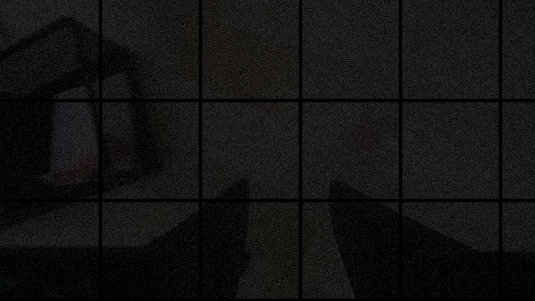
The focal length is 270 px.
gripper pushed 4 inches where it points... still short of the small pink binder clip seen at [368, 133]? Nope
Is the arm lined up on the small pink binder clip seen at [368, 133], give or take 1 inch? Nope
